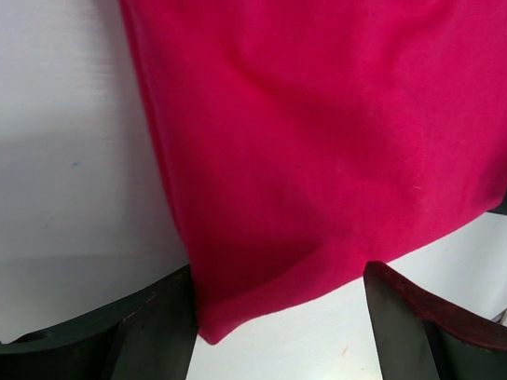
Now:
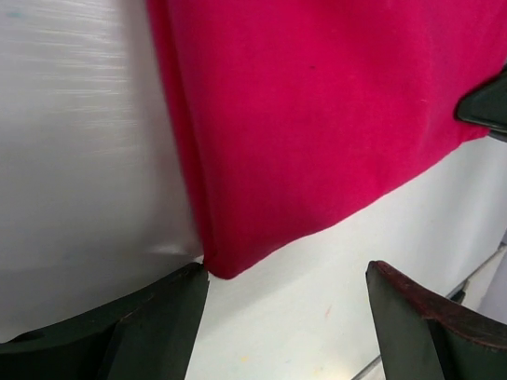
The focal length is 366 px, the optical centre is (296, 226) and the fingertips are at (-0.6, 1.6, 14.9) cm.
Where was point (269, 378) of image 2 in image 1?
out of view
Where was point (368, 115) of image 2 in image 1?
[357, 202]
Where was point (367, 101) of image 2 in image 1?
[355, 191]
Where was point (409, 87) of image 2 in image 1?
[400, 177]
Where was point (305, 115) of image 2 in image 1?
[290, 204]
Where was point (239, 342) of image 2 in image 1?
[255, 379]
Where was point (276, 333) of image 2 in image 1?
[290, 371]
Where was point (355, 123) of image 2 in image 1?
[343, 209]
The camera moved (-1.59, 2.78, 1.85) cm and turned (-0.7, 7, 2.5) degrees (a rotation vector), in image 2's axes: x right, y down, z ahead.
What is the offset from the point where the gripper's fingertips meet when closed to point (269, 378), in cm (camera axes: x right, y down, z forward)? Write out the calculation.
In image 1: out of view, so can't triangulate
Depth by eye ≈ 23.8 cm
Right of the camera = (x - centre x) * depth / focal length = (269 - 296) * 23.8 / 366 = -1.8 cm
Down from the camera = (y - centre y) * depth / focal length = (378 - 226) * 23.8 / 366 = 9.9 cm
From the fingertips = (right, down, depth) - fingertips = (-1.8, 9.9, 23.8) - (-0.6, 1.6, 14.9) = (-1.2, 8.3, 8.9) cm
Between the fingers? no
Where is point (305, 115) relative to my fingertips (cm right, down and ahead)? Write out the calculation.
In image 1: (290, 204)
Lens distortion: small
Corrected for the turn = (290, 204) rotated by (0.7, -7, -2.5) degrees = (244, 201)
Disparity in y = 201 - 115 = 86 px
Pixels from centre = 201 - 226 = -25 px
Depth = (focal length * move down - pixels from centre * move ahead) / disparity = (366 * 2.78 - (-25) * 1.85) / 86 = (1017.48 - (-46.25)) / 86 = 1063.73 / 86 = 12.4 cm
Right of the camera = (x - centre x) * depth / focal length = (305 - 296) * 12.4 / 366 = 0.3 cm
Down from the camera = (y - centre y) * depth / focal length = (115 - 226) * 12.4 / 366 = -3.8 cm
From the fingertips = (right, down, depth) - fingertips = (0.3, -3.8, 12.4) - (-0.6, 1.6, 14.9) = (0.9, -5.4, -2.5) cm
Between the fingers? no
